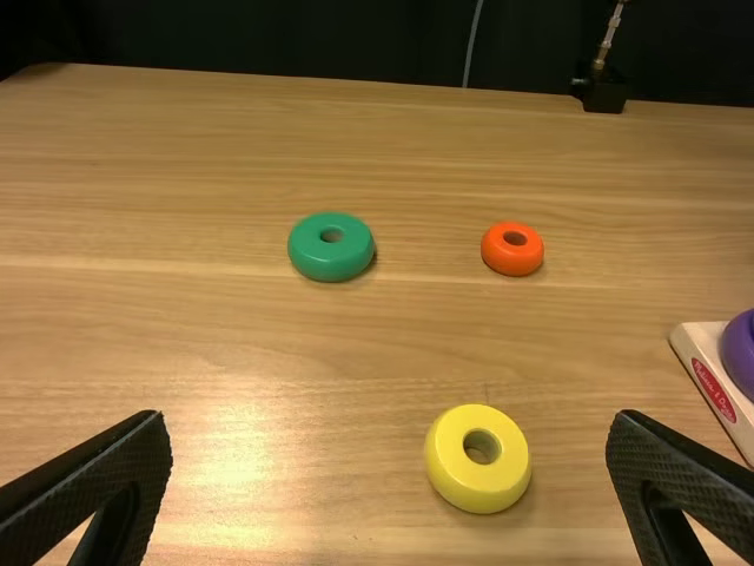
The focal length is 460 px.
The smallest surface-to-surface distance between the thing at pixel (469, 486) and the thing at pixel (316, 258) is 11.5 cm.
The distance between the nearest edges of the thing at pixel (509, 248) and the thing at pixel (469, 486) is 11.9 cm.
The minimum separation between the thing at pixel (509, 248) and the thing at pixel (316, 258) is 7.6 cm.
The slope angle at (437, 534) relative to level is 0 degrees.
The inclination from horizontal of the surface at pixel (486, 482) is 3 degrees.
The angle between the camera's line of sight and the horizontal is 44 degrees.
